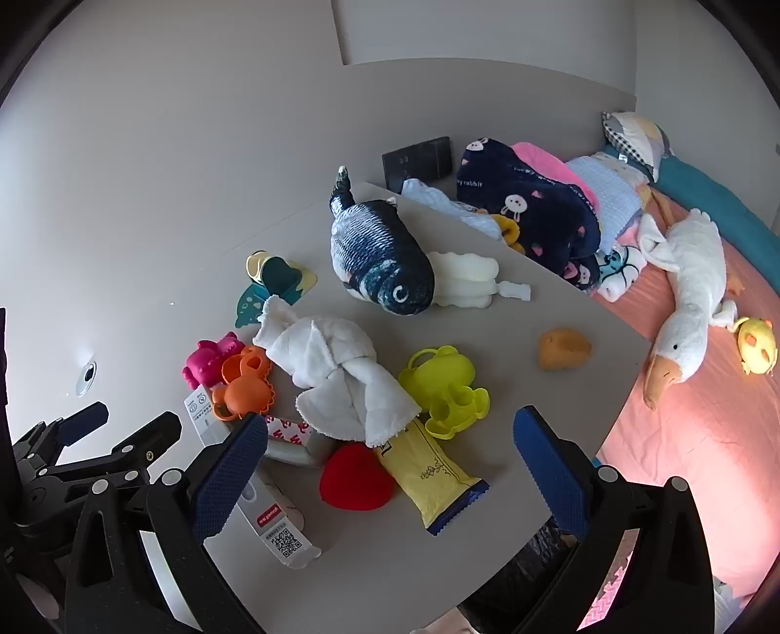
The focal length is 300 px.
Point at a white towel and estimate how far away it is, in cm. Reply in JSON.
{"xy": [337, 376], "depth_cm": 19.2}
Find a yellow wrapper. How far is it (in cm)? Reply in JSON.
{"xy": [429, 476], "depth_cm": 16.7}
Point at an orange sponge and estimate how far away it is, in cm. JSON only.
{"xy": [563, 349], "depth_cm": 19.8}
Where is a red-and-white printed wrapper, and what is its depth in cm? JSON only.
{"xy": [293, 437], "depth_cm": 20.0}
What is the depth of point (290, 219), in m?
0.430
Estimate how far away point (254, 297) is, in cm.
32.3
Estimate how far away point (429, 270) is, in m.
0.223
